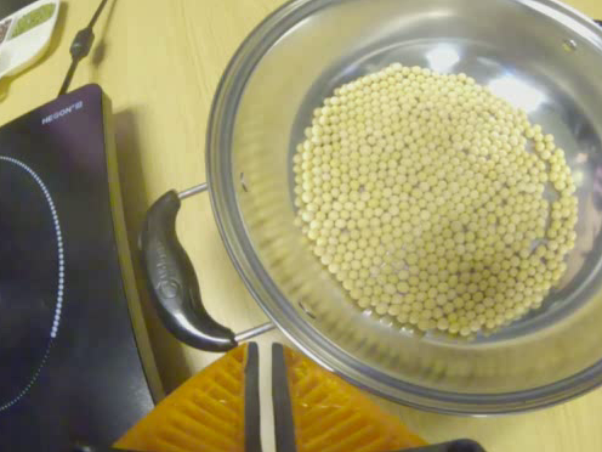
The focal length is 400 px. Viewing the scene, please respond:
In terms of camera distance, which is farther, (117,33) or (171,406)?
(117,33)

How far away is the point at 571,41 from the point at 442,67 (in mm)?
103

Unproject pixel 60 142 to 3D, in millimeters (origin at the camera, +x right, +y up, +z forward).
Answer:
(-153, 58, 208)

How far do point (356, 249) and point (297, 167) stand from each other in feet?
0.226

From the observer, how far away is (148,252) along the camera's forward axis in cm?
16.1

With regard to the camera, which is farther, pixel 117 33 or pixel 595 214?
pixel 117 33

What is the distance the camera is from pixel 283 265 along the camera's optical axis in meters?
0.182

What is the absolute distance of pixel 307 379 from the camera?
122 mm

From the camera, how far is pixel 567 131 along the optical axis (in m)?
0.219

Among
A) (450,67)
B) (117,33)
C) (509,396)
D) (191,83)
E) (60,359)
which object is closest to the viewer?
(509,396)

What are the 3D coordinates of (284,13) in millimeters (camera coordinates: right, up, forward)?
(-7, 146, 205)

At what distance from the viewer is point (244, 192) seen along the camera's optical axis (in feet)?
0.596

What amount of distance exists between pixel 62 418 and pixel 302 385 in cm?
13.8

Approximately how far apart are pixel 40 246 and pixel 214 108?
0.133m

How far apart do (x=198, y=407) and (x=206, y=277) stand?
133 mm

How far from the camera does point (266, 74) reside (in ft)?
0.686

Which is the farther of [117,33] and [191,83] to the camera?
[117,33]

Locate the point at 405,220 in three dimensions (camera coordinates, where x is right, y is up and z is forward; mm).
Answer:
(62, 3, 225)

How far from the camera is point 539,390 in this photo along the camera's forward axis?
0.141 meters

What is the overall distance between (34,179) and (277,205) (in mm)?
154

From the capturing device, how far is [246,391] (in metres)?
0.108

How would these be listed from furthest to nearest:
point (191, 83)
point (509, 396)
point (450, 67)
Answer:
point (191, 83) > point (450, 67) > point (509, 396)

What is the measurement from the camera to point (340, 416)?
9.9 centimetres
